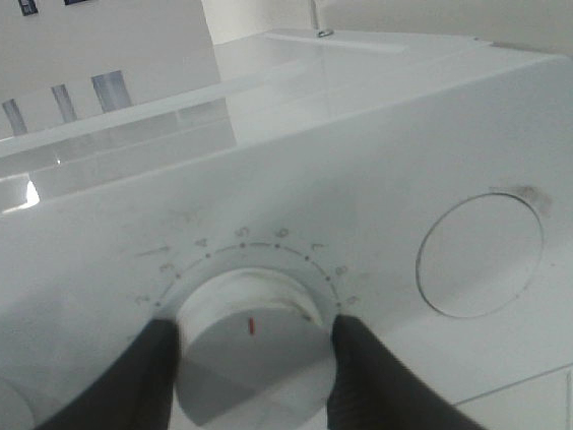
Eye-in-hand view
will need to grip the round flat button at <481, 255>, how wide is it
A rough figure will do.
4 centimeters
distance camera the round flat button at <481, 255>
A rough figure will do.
13 centimeters
